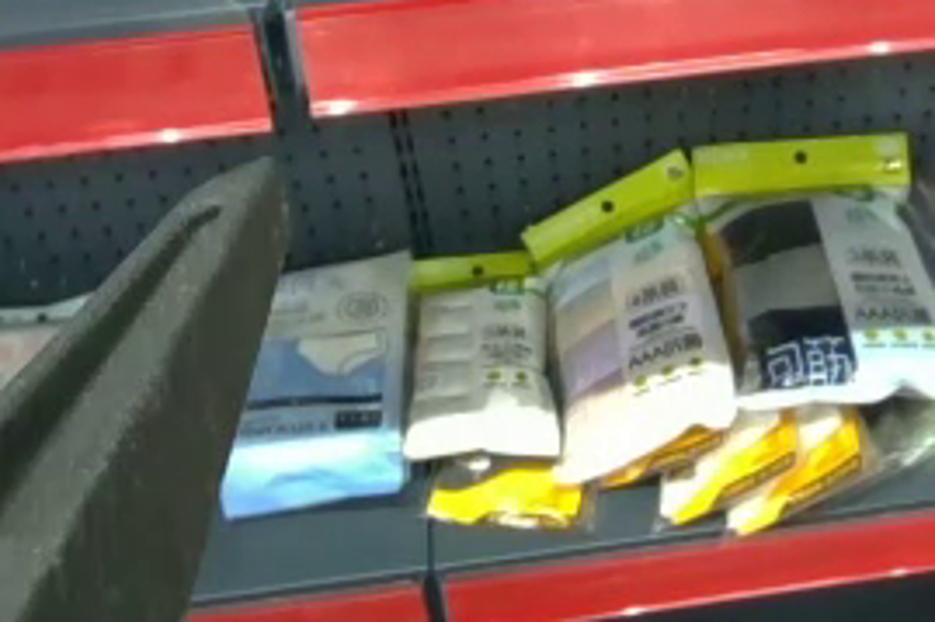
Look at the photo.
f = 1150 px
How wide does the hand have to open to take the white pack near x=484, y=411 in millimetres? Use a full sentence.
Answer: For the white pack near x=484, y=411, the width is 86 millimeters.
